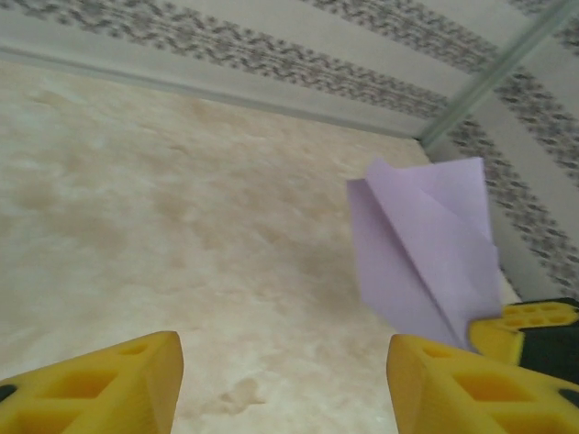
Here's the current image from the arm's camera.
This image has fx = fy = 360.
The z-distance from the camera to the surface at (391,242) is 27.4 centimetres.
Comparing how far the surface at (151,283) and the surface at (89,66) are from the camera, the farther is the surface at (89,66).
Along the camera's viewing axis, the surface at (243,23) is 53.3 centimetres out.
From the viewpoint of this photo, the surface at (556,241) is 69.7 centimetres away.
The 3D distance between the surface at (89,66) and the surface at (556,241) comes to 85.6 centimetres.
